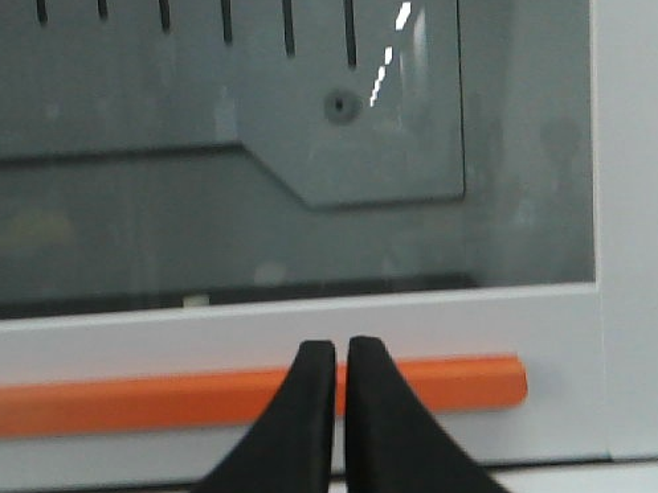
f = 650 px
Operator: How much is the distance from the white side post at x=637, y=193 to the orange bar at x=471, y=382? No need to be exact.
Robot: 15 cm.
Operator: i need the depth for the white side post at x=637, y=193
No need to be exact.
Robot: 39 cm.
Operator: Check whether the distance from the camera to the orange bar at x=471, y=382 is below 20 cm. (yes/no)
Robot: No.
